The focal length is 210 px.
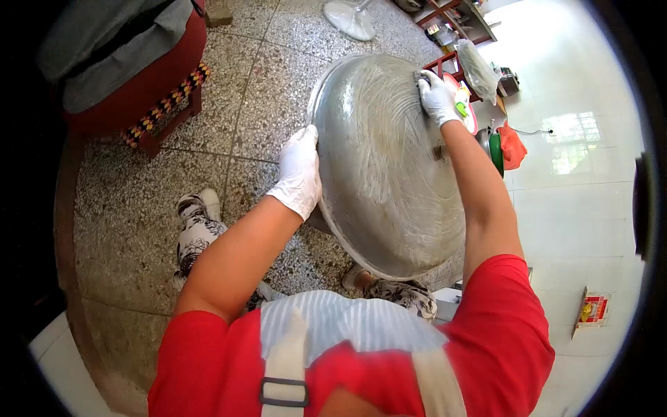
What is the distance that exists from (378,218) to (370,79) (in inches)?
9.37

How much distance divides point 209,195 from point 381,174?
572 millimetres

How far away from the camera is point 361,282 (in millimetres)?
812

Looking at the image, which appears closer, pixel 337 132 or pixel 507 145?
pixel 337 132

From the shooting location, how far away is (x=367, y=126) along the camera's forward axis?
304mm

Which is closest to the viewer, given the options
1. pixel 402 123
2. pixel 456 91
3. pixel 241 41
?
pixel 402 123

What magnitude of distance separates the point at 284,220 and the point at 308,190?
0.163 feet

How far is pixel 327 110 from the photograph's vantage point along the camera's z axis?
31.3 centimetres

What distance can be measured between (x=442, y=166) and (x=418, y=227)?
0.15 m

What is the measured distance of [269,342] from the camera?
0.566 feet

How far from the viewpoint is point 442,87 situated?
0.33 meters

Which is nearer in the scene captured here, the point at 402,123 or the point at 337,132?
the point at 337,132

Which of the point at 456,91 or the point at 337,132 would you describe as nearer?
the point at 337,132

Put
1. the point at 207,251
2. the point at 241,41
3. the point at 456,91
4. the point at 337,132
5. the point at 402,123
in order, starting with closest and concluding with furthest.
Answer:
1. the point at 207,251
2. the point at 337,132
3. the point at 402,123
4. the point at 241,41
5. the point at 456,91

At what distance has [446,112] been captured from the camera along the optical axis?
31.2 centimetres

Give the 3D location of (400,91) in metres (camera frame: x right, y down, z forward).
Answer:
(0.145, -0.222, 0.348)

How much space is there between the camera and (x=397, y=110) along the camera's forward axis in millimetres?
336

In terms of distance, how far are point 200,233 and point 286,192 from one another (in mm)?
146

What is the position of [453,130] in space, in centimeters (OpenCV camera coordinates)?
(21.8, -12.9, 29.8)

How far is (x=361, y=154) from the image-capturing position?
29.9cm

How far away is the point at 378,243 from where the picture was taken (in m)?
0.34

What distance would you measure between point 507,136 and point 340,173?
106.8 centimetres

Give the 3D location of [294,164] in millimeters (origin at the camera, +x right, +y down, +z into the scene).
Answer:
(-39, -55, 269)
